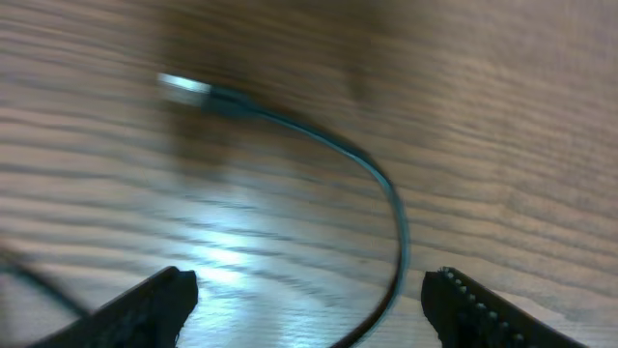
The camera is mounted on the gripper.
Question: What's the z-distance of the spot at pixel <143, 131> from the camera?
Answer: 13.8 centimeters.

Question: What's the z-distance of the spot at pixel <238, 25> from the camera?
Answer: 13.5 centimeters.

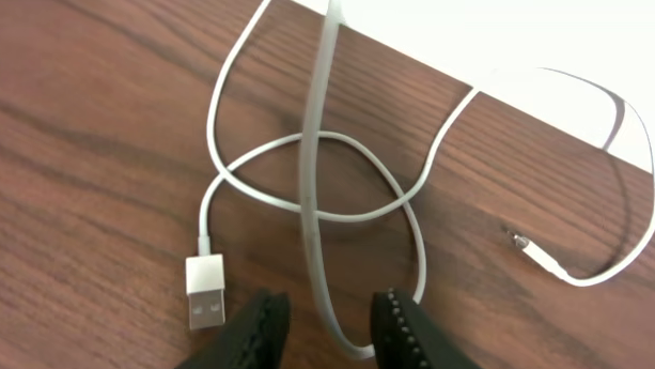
Question: What's the z-distance of the spot at pixel <213, 348> from the camera?
Answer: 6.2 centimeters.

Question: What's the z-distance of the spot at pixel <279, 182> from the camera?
Answer: 16.1 centimeters.

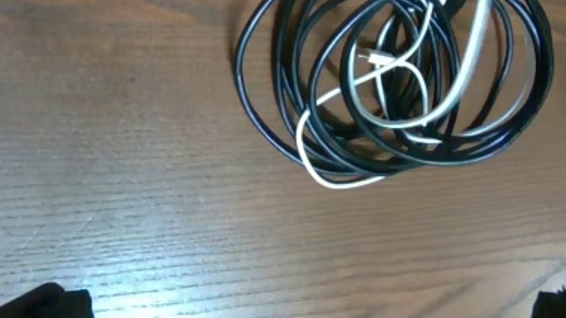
Question: What's the z-distance of the spot at pixel <443, 267> from the camera?
Answer: 34.6 centimeters.

Question: What's the z-distance of the spot at pixel <190, 89> from the camera?
Answer: 25.6 centimeters.

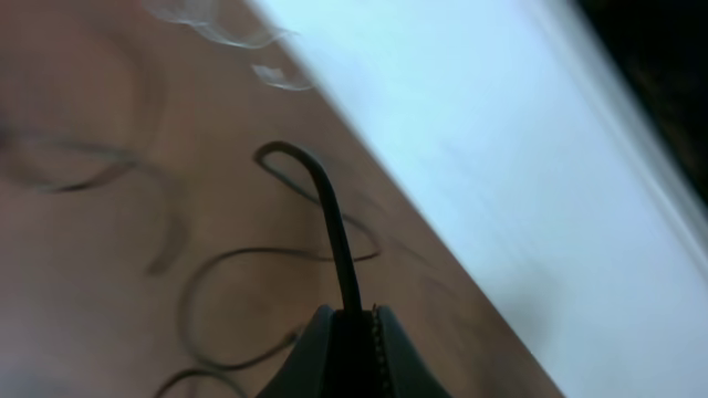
Question: What's the z-distance of the spot at pixel <142, 326> from the camera?
Answer: 40.6 centimeters.

Question: What's the z-distance of the spot at pixel <460, 41> from the camera?
Answer: 49.4 centimeters.

